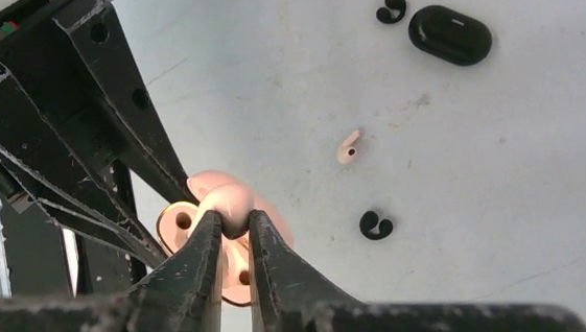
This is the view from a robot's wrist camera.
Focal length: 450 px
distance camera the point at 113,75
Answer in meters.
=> 0.171 m
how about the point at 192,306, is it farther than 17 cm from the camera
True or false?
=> false
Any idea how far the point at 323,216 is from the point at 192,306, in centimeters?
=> 32.1 cm
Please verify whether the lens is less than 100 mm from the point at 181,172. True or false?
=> false
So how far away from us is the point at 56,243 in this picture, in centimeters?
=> 39.1 cm
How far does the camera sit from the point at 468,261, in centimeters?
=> 38.7 cm
